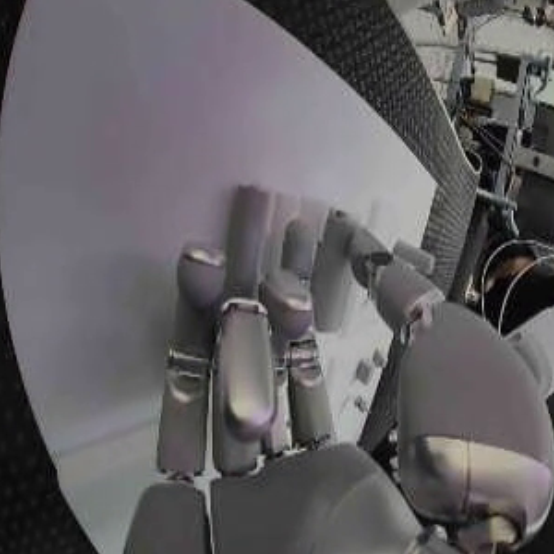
(1) Report the depth value at point <386, 200>. Tell me briefly.
Solution: It's about 20.9 cm away.
(2) Straight-line distance, point <372, 351> to point <521, 63>? Tell me briefly.
Solution: Looks like 138.1 cm.
(3) In this picture, how far from the camera is point <266, 137>? Tell me briefly.
Solution: I'd say 12.2 cm.
(4) what is distance of point <521, 63> to the camera
Tell me briefly.
Solution: Depth: 62.1 cm.
(5) How far is point <266, 137> from point <457, 69>? Tell me briefly.
Solution: It's about 139.4 cm.
(6) How far does point <161, 198> lie from the point of view of this shot? Tell me briefly.
Solution: About 10.1 cm.
(7) Range to point <205, 122>? Tell me briefly.
Solution: Its depth is about 10.2 cm.
(8) What's the z-distance of point <372, 351> from the camera? Tell me briefly.
Solution: Estimated at 29.3 cm.
